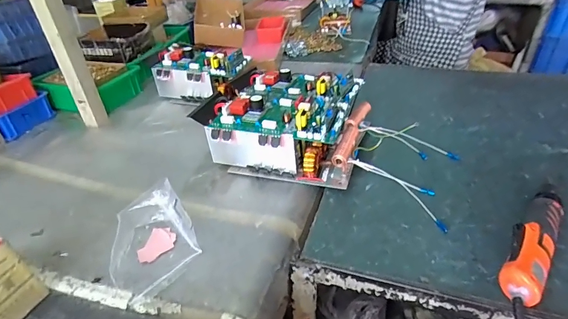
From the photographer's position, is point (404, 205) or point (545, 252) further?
point (404, 205)

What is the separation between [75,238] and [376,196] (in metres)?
0.502

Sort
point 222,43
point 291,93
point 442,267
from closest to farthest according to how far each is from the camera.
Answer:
point 442,267
point 291,93
point 222,43

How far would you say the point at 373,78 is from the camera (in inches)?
40.87

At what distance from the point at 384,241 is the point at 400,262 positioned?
0.041 metres

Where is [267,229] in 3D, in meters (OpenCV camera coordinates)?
(-0.025, 0.106, 0.515)

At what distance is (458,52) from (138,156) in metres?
1.270

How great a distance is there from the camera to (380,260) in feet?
1.556

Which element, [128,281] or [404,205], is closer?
[128,281]

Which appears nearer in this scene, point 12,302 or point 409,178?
point 12,302

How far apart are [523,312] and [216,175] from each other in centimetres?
50.4

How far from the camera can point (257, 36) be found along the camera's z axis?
4.160 ft

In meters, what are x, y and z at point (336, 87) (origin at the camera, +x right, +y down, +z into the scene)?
(0.103, -0.142, 0.674)

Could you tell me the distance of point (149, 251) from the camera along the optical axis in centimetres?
50.4

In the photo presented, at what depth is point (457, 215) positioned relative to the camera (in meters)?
0.543

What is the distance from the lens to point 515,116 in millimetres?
804

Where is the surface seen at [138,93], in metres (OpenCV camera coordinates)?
(-0.429, -0.193, 1.001)

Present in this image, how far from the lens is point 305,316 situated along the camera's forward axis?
0.548m

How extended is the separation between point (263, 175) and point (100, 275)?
0.297 metres

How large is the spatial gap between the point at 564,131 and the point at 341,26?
90.4 centimetres

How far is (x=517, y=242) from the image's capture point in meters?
0.447

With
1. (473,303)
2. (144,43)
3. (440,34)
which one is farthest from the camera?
(440,34)

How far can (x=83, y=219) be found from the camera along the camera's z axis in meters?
0.588
